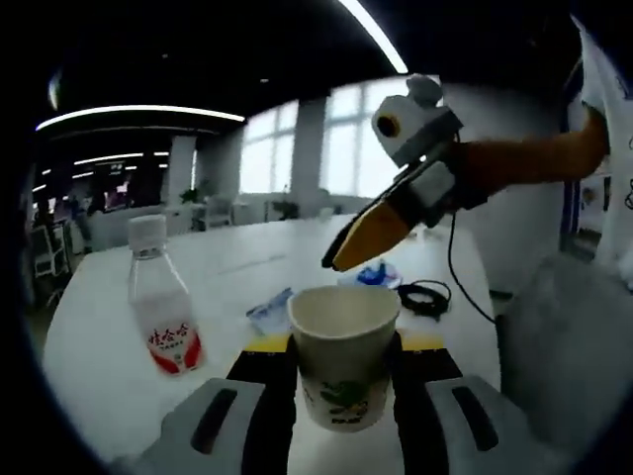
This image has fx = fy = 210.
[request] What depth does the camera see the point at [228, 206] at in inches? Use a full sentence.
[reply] From where the picture was taken, the point at [228, 206] is about 116.4 inches away.
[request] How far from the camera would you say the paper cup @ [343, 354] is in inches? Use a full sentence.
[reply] The estimated depth of the paper cup @ [343, 354] from the camera is 3.0 inches.
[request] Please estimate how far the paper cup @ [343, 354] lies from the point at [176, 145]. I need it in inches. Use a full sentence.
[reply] Taking depth into account, the paper cup @ [343, 354] and the point at [176, 145] are 226.1 inches apart.
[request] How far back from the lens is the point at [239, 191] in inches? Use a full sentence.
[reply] The point at [239, 191] sits 155.2 inches from the camera.
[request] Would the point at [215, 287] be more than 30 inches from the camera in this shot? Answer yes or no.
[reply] No.
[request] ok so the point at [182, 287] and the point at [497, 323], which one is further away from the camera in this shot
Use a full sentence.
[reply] From the camera's viewpoint, the farther of the point at [182, 287] and the point at [497, 323] is the point at [497, 323].
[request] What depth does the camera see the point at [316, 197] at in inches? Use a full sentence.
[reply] From the viewpoint of this photo, the point at [316, 197] is 69.4 inches away.
